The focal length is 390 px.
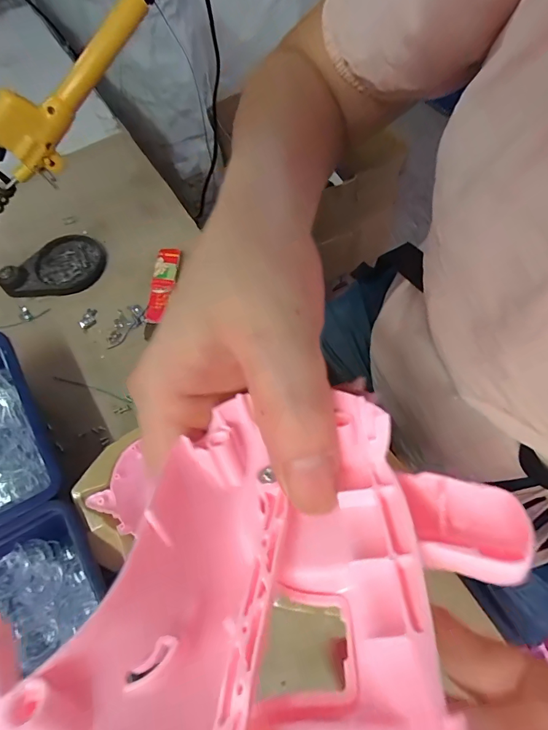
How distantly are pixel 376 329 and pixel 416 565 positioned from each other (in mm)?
290

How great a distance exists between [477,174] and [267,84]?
0.500 feet

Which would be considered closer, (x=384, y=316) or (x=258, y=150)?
(x=258, y=150)

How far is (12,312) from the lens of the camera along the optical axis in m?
0.360

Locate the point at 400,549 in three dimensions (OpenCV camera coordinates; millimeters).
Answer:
(27, 40, 84)

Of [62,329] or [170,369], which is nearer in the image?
[170,369]

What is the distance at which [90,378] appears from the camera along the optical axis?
32.3 centimetres

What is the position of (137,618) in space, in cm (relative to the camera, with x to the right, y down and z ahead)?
(-2.8, 5.2, 7.7)

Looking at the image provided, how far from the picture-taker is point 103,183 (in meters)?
0.425

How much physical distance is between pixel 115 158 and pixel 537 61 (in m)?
0.413

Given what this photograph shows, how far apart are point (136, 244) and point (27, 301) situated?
0.116 meters

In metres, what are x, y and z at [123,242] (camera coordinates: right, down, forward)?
(-0.152, -0.123, 0.389)

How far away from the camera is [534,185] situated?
17.9 cm

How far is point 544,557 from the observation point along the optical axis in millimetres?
275

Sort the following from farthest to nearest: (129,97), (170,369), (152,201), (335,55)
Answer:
(129,97) → (152,201) → (335,55) → (170,369)

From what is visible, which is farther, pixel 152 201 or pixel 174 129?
pixel 174 129

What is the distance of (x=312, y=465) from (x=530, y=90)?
0.195 meters

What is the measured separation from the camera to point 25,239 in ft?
1.335

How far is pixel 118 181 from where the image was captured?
43.2 centimetres

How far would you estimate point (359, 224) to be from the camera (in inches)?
33.01

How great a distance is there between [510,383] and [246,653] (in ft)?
0.677

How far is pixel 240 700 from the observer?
6.6cm

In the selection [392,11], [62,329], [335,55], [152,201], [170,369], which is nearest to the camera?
[170,369]
